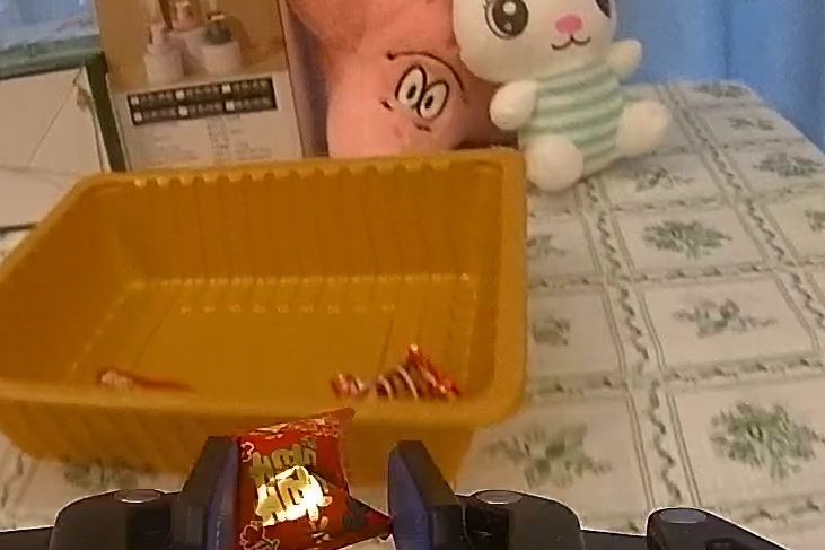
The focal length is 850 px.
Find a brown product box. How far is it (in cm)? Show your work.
Pixel: (200, 35)
Opposite edges: (108, 69), (303, 38)
Size in the image = √((303 - 108)² + (69 - 38)²) = 197 px
Actual size ≈ 14.5 cm
Depth = focal length × actual size / size in the image = 850 × 14.5 / 197 = 62.6 cm
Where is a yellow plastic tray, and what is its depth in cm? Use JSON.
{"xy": [249, 285], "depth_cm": 51.1}
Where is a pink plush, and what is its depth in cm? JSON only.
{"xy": [375, 15], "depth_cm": 57.9}
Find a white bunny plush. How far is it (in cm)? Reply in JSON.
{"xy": [532, 15], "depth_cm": 51.9}
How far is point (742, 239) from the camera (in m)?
0.465
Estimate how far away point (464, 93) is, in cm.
58.6
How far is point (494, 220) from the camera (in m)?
0.427
